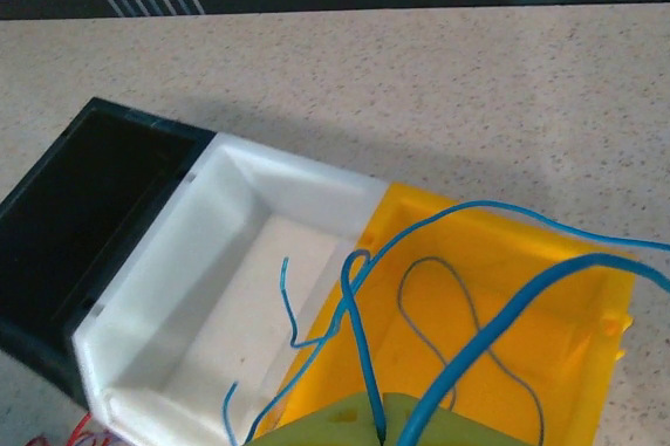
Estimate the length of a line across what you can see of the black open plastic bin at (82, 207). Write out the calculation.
Actual span ≈ 17.6 cm
Edge pixels: (17, 359), (135, 110)
Apparent span = sqrt((135 - 17)^2 + (359 - 110)^2) = 276 px
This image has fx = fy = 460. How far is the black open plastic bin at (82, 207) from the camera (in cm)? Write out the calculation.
Depth = focal length * actual span / apparent span = 460 * 17.6 / 276 = 29.3 cm
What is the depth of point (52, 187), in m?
0.305
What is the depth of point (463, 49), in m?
0.379
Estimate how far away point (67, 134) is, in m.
0.318
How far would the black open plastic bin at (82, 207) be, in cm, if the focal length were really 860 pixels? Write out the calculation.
Depth = focal length * actual span / apparent span = 860 * 17.6 / 276 = 54.8 cm
